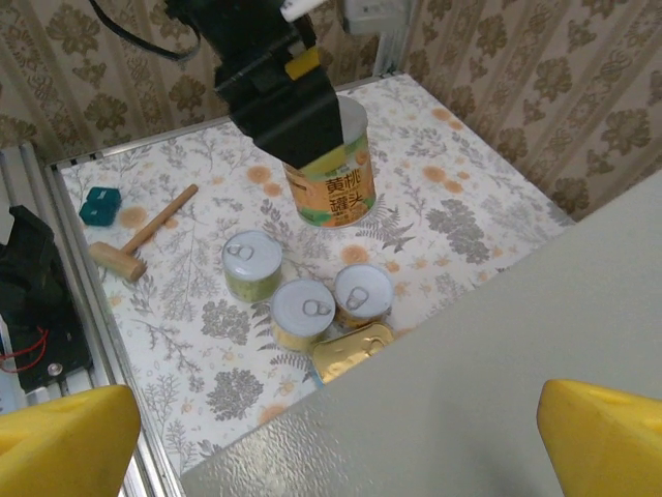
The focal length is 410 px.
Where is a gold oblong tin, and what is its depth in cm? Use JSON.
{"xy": [336, 356], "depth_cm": 45.1}
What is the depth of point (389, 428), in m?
0.13
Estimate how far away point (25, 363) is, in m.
0.45
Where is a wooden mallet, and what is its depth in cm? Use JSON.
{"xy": [118, 259], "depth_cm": 52.0}
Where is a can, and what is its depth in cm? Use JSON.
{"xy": [251, 256], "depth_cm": 50.3}
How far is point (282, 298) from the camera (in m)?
0.47
